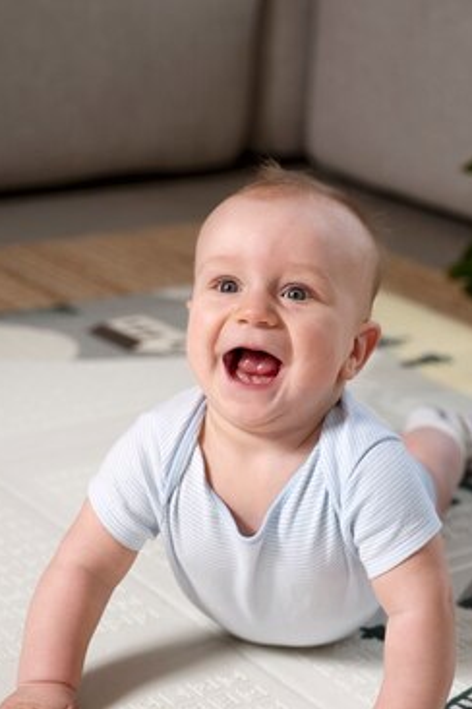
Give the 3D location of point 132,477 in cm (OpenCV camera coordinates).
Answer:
(-7, 8, 107)

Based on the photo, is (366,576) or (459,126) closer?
(366,576)

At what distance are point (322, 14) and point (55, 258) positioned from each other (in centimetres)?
74

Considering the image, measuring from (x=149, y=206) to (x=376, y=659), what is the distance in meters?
1.44

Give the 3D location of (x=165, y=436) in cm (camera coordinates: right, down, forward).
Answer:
(-5, 6, 108)

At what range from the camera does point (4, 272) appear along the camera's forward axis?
208 cm

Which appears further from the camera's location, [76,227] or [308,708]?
[76,227]

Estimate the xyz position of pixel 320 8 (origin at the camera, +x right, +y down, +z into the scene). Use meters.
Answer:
(0.14, -0.57, 2.61)

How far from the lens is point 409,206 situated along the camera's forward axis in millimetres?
2557

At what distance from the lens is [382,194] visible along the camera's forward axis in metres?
2.60

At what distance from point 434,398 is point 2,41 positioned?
1.00 metres

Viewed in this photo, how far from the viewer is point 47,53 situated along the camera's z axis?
7.84 feet

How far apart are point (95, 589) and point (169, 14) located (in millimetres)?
1599

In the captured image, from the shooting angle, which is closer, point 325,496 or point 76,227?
point 325,496

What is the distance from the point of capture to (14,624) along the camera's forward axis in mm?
1159

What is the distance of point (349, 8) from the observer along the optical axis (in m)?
2.54

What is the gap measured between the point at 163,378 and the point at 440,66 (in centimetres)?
90

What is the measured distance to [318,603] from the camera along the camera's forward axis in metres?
1.08

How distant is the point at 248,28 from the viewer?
8.58ft

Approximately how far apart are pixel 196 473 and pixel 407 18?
1.51 meters

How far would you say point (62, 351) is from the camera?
5.76ft
